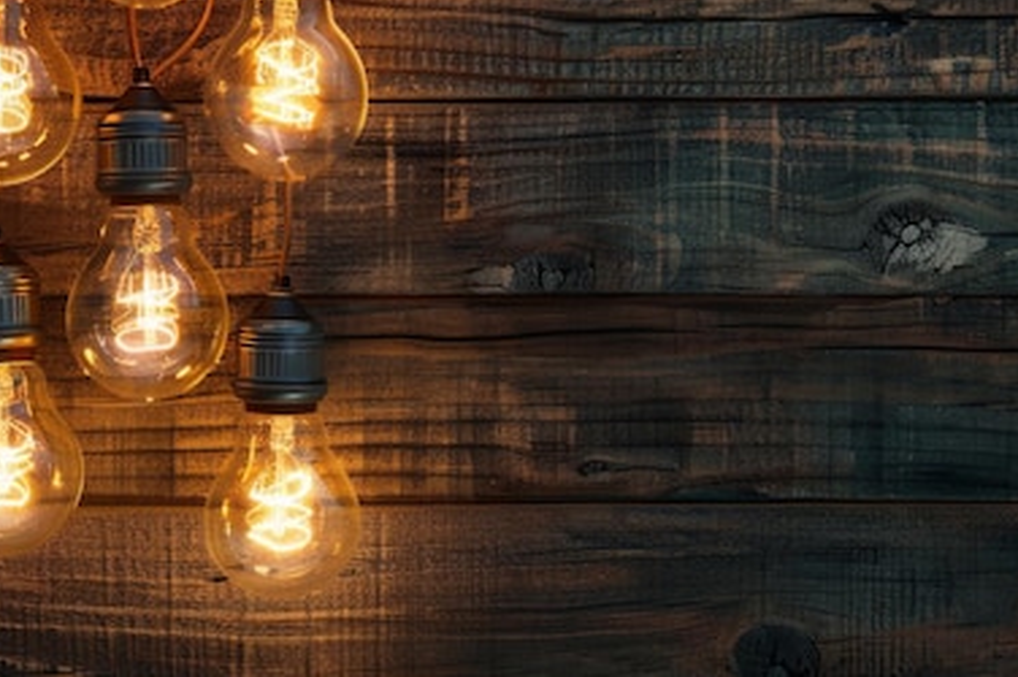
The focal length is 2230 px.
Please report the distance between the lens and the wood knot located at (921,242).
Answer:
Maybe 90.6 cm.
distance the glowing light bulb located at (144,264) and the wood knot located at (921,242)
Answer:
approx 30.9 cm
